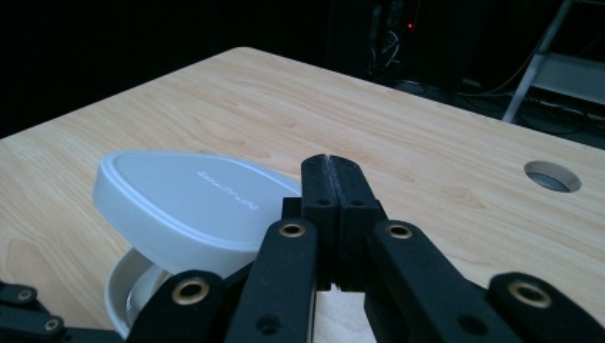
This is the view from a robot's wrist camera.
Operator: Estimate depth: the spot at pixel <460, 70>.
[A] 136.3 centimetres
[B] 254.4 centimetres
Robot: [A] 136.3 centimetres
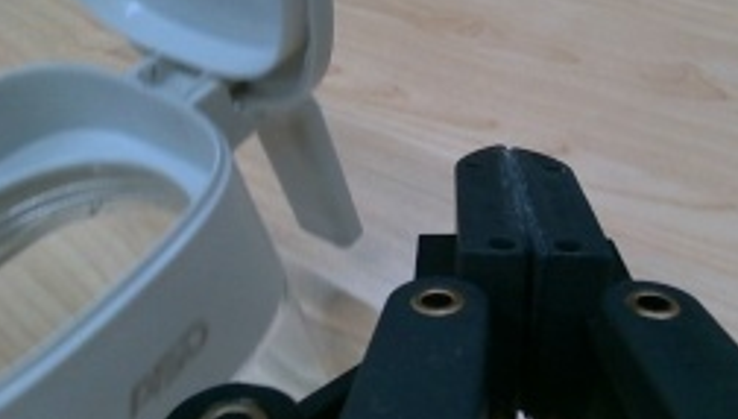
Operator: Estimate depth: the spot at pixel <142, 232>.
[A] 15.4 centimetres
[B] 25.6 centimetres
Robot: [B] 25.6 centimetres
